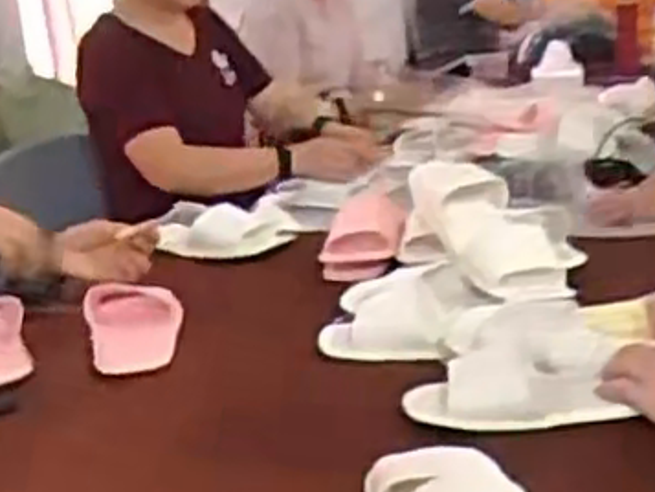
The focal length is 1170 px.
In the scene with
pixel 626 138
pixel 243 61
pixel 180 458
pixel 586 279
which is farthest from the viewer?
pixel 243 61

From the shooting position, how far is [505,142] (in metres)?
2.341

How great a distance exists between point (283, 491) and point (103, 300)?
1.564 feet

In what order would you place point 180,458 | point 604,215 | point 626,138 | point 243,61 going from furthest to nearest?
point 243,61 → point 626,138 → point 604,215 → point 180,458

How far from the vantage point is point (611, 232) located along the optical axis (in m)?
1.514

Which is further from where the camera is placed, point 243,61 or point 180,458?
point 243,61

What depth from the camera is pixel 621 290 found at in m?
1.282

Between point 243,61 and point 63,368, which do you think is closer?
point 63,368

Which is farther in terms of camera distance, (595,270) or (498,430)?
(595,270)

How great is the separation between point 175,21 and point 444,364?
1.351m

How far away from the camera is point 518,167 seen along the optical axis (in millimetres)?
2140

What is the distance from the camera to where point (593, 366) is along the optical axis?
1.098 m

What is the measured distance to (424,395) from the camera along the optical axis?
1053mm

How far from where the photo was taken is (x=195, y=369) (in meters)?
1.206

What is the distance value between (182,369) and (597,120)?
1422 millimetres

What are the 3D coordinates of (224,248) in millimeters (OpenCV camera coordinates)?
(-134, 3, 1559)

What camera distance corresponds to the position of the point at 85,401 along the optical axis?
1.161 meters

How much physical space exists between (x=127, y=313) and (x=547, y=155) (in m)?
1.122

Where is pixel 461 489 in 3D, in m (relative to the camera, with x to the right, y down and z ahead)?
(0.091, 0.165, 0.791)

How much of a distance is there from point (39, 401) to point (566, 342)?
1.671 ft

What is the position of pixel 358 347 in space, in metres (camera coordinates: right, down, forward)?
(0.033, 0.104, 1.201)

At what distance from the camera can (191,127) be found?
251.0 centimetres

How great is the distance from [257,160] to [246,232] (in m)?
0.538
